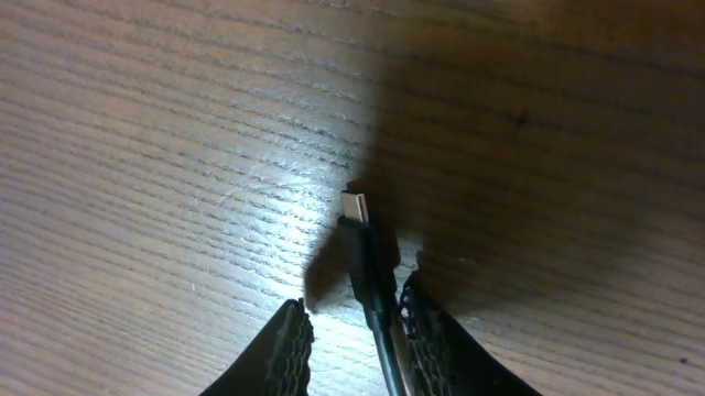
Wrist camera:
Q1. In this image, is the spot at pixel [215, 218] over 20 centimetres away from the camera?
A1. No

